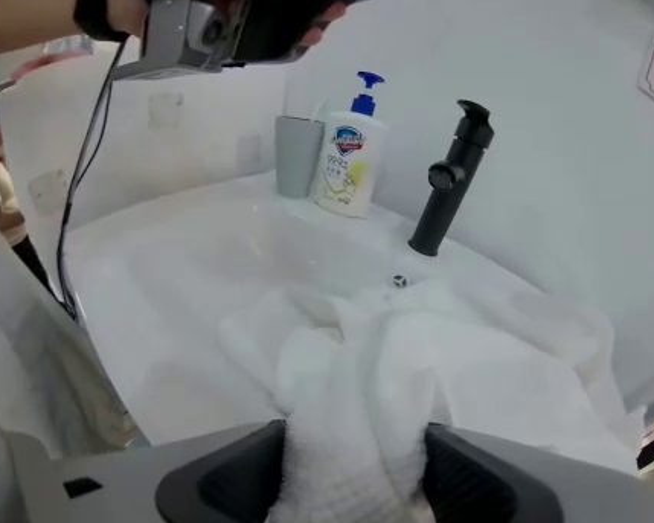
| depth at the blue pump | 29.1 centimetres. |
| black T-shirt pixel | No black T-shirt in this image. |
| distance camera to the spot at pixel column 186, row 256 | 23.8 centimetres. |
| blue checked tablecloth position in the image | No blue checked tablecloth in view. |
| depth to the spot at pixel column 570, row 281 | 24.5 centimetres. |
